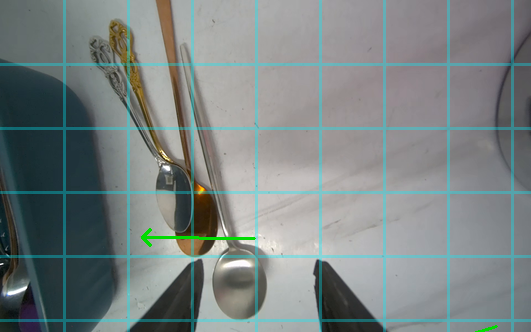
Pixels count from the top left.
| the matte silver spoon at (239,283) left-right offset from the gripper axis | left 0.017 metres |
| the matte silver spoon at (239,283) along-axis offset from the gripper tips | 0.041 metres |
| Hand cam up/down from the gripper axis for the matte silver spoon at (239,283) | down |
